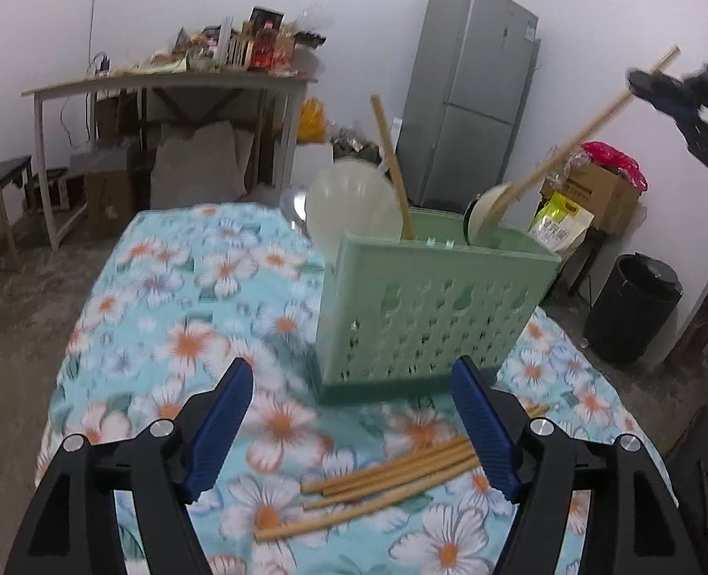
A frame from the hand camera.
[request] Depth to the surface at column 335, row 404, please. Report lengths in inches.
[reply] 9.8 in
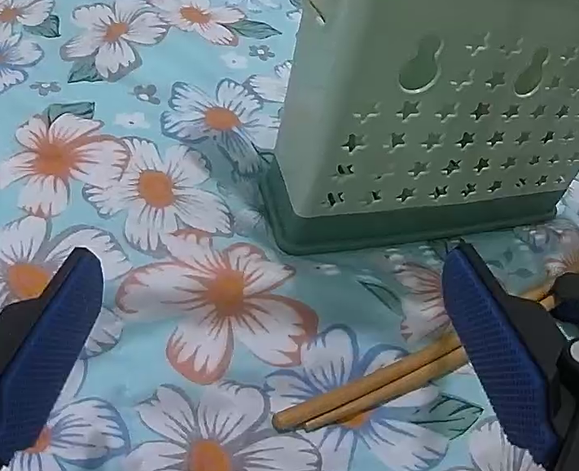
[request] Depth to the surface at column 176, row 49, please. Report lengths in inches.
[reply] 11.2 in
